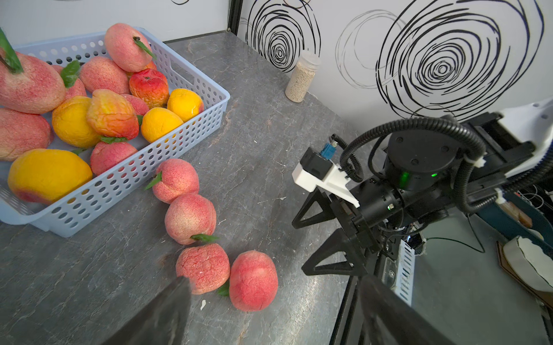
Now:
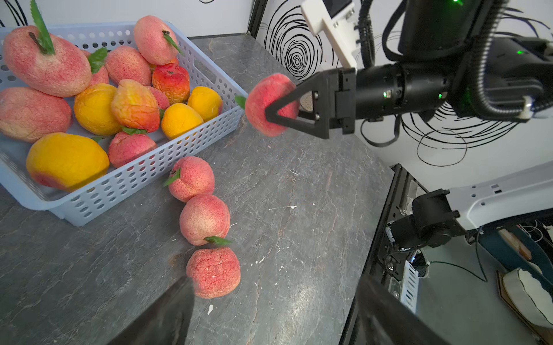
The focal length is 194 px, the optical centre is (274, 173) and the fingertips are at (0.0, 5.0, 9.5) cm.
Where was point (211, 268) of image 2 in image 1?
[198, 264]
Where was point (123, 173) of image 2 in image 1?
[103, 181]
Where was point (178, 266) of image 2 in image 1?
[168, 266]
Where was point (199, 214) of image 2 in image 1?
[182, 213]
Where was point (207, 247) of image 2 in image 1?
[195, 245]
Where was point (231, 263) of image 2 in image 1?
[219, 258]
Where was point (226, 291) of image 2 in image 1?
[216, 285]
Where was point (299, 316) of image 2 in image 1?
[293, 303]
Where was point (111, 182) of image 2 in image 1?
[92, 191]
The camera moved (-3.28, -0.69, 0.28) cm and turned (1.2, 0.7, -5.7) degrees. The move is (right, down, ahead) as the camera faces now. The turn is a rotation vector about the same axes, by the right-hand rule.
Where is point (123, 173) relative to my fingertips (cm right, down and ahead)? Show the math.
Same point in image 1: (103, 181)
Lens distortion: small
With the camera's turn undone = (103, 181) rotated by (-1.2, -0.7, 5.7) degrees = (99, 168)
Shift in x = 99 - 123 = -24 px
Pixels from centre = 99 - 274 = -175 px
Depth = (focal length × move right - pixels from centre × move ahead) / shift = (194 × (-3.28) - (-175) × 0.28) / (-24) = (-636.32 - (-49)) / (-24) = -587.32 / (-24) = 24.5 cm
Right of the camera ≈ -19.2 cm
Down from the camera ≈ -0.1 cm
From the fingertips = (right, down, depth) - fingertips = (-19.2, -0.1, 24.5) - (0.0, 5.0, 9.5) = (-19.2, -5.1, 15.0) cm
Between the fingers? no
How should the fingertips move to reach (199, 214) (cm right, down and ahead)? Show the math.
Same point in image 1: (182, 213)
Lens distortion: small
With the camera's turn undone = (182, 213) rotated by (-1.2, -0.7, 5.7) degrees = (175, 208)
Shift in x = 175 - 199 = -24 px
Pixels from centre = 175 - 274 = -99 px
Depth = (focal length × move right - pixels from centre × move ahead) / shift = (194 × (-3.28) - (-99) × 0.28) / (-24) = (-636.32 - (-27.72)) / (-24) = -608.6 / (-24) = 25.4 cm
Right of the camera ≈ -9.8 cm
Down from the camera ≈ 4.9 cm
From the fingertips = (right, down, depth) - fingertips = (-9.8, 4.9, 25.4) - (0.0, 5.0, 9.5) = (-9.8, -0.1, 15.9) cm
Between the fingers? no
